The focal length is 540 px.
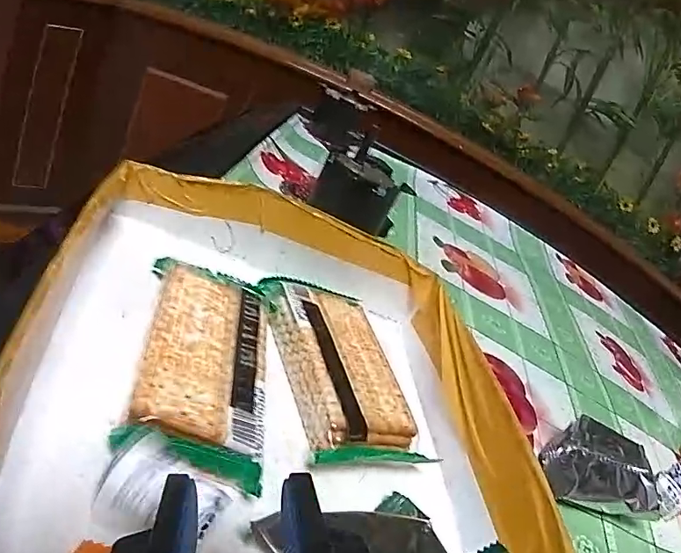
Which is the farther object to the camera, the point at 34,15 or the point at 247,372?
the point at 34,15

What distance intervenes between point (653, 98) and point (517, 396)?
1395 mm

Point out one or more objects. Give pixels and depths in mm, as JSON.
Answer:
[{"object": "silver pack", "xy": [597, 468], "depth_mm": 281}, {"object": "small white packet", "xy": [141, 472], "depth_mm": 149}, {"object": "yellow-rimmed white tray", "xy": [455, 338], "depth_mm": 278}]

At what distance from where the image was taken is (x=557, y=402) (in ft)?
1.213

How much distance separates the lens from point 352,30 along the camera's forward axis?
4.231 ft

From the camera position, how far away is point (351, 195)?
1.217 feet

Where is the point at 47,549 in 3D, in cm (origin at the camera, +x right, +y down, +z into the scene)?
(-7.9, 7.4, 11.8)

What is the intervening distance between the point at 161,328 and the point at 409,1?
129.0 cm

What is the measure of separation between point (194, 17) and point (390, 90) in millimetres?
530

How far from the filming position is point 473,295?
1.467ft

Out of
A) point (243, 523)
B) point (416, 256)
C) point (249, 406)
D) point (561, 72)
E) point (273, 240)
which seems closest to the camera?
point (243, 523)

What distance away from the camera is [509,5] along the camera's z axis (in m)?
1.231

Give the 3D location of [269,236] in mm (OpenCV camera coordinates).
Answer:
(-37, -21, 281)

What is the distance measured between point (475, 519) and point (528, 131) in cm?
135.0

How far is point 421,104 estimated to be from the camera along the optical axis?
136.0 cm

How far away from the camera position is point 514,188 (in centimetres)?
136.2

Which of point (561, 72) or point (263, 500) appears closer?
point (263, 500)

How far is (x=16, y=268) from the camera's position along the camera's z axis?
0.701ft
